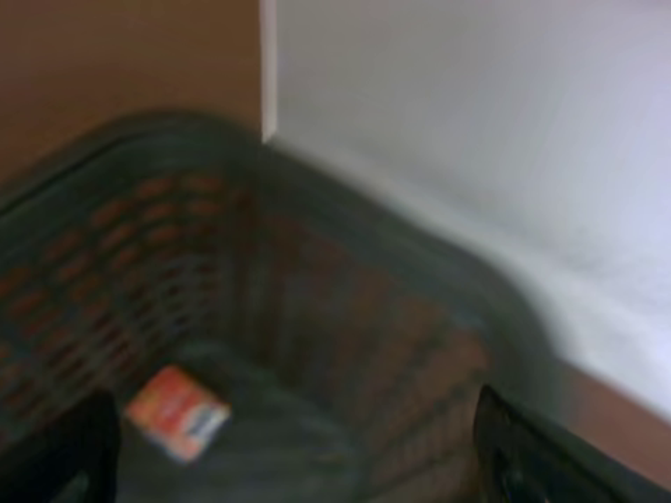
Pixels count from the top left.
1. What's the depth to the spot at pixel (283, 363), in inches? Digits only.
16.8
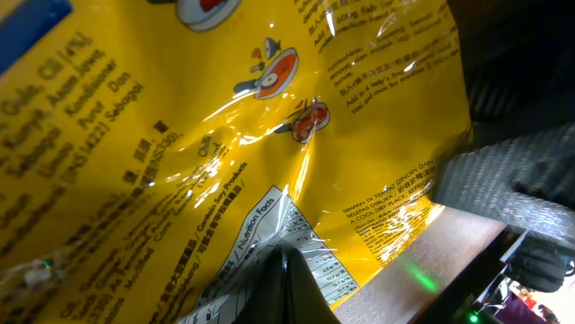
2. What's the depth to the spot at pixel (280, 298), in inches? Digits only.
2.7
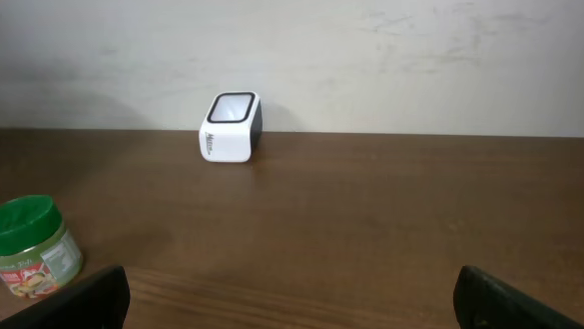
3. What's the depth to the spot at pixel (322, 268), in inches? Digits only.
13.0
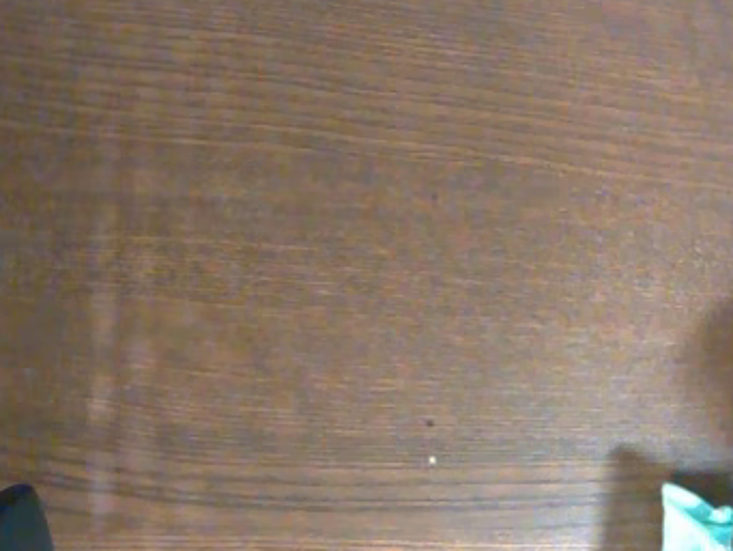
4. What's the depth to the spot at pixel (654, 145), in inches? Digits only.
13.5
